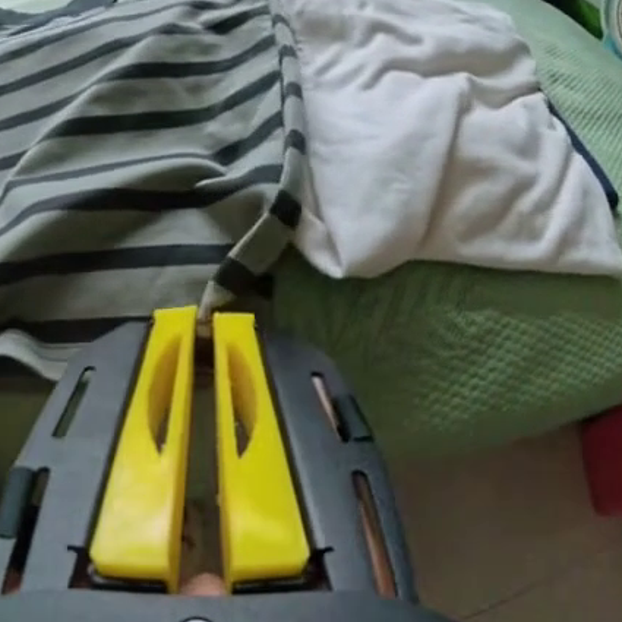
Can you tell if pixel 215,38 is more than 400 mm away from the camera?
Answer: No.
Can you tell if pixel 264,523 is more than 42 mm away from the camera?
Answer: Yes.
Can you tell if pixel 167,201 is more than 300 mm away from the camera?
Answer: No.
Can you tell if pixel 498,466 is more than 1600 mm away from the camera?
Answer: No.
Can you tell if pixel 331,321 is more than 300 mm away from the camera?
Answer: No.
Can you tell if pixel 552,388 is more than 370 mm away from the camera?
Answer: No.
